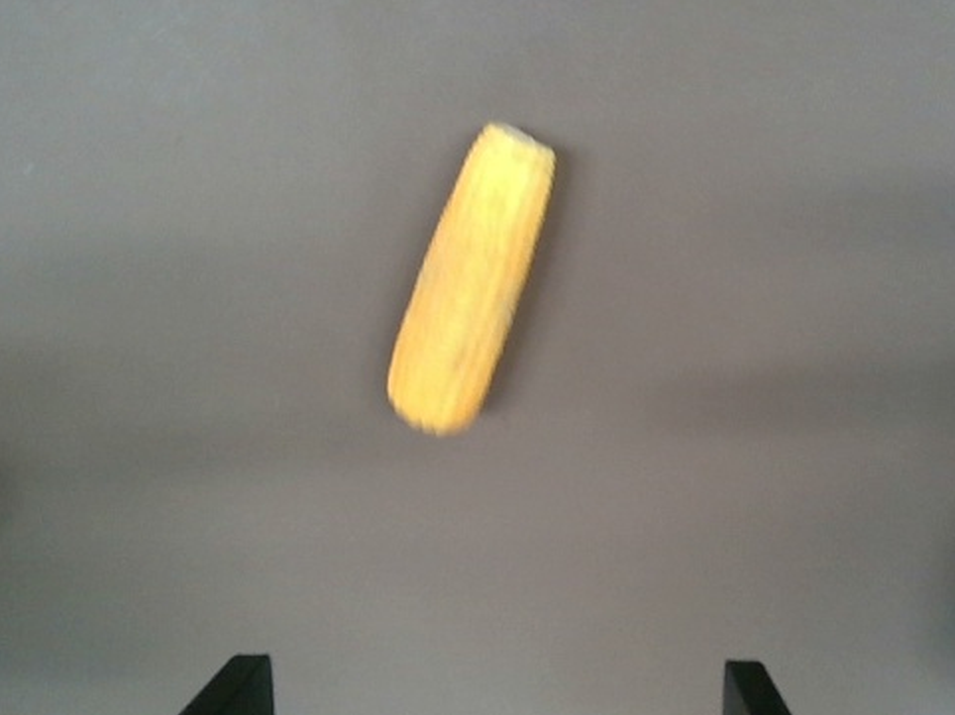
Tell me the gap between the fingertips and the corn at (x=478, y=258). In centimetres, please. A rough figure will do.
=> 24
